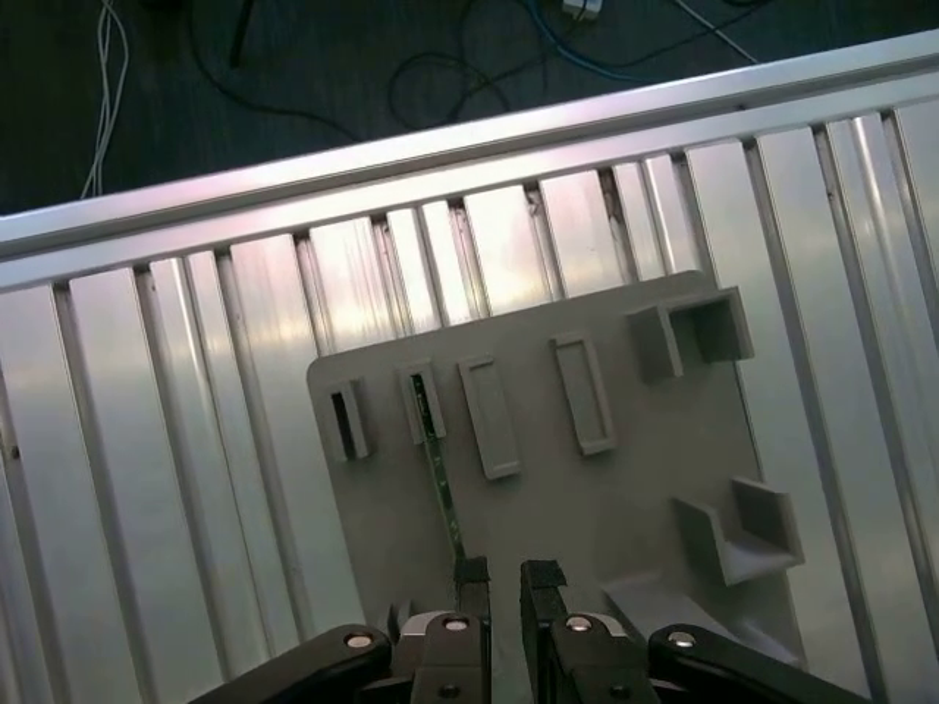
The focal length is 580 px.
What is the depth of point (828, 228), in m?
0.306
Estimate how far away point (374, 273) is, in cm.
29.2
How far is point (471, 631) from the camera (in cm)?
11.2
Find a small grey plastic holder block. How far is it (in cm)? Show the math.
Pixel: (765, 546)
Edges: (684, 545), (793, 514)
Size in pixels = √((793 - 684)² + (545 - 514)²) = 113 px
Physical size ≈ 5.1 cm
Distance from the camera = focal length × physical size / size in pixels = 580 × 5.1 / 113 = 26.2 cm
